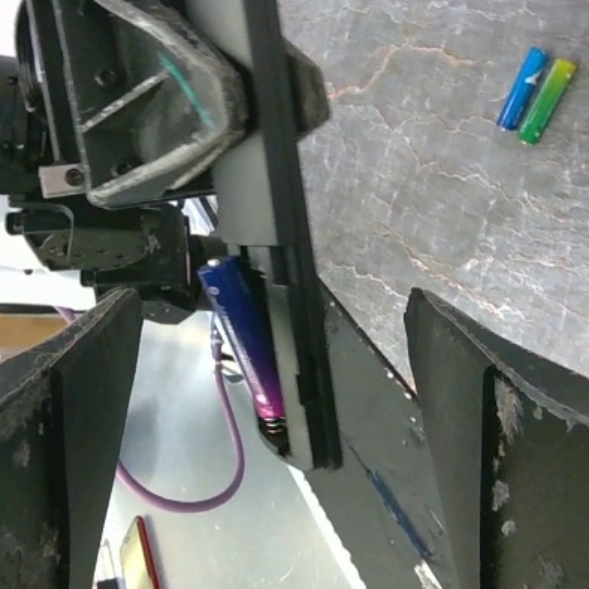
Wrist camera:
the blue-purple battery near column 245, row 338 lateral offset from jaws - 6 millimetres to the left
